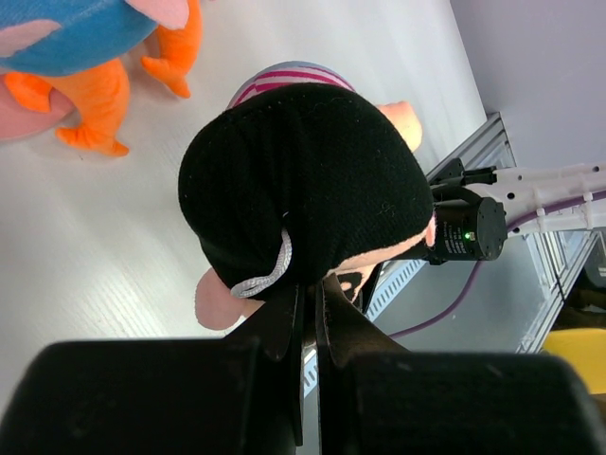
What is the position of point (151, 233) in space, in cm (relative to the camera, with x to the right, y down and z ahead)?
(-17.3, 0.6, 40.8)

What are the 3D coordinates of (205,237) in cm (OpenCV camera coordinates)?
(-3.6, 0.3, 12.9)

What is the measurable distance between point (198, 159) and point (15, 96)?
287mm

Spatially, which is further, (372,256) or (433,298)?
(433,298)

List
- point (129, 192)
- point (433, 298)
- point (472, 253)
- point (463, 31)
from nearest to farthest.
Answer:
1. point (472, 253)
2. point (129, 192)
3. point (433, 298)
4. point (463, 31)

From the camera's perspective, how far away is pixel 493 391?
0.099ft

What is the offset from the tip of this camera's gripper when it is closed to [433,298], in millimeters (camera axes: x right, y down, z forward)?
(239, 115, 558)

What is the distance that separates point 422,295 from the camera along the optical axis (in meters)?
0.69

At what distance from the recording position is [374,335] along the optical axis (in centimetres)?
8.0

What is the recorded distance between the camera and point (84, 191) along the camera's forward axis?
0.37 m

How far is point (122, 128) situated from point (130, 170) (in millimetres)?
44

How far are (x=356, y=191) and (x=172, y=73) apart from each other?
330 millimetres

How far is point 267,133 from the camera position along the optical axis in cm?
12.3

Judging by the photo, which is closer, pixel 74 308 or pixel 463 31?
pixel 74 308

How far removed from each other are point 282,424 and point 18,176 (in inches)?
15.37

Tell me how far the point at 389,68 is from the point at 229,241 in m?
0.60

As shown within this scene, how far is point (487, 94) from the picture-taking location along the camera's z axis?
2.762 feet

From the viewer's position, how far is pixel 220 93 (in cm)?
45.5

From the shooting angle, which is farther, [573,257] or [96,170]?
[573,257]

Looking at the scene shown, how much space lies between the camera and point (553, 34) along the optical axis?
69.6cm

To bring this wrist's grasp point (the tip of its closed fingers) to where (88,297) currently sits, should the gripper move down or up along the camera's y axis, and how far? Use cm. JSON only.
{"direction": "down", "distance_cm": 5.1}

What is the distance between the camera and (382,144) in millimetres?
129

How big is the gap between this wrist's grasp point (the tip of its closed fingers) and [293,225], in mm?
35

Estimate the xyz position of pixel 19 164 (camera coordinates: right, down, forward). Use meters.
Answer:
(-0.268, -0.059, 0.339)

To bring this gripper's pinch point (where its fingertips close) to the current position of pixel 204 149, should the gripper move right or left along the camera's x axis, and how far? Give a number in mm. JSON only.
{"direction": "left", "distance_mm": 36}

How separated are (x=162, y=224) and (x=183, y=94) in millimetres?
146

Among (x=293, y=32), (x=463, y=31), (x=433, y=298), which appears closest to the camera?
(x=293, y=32)
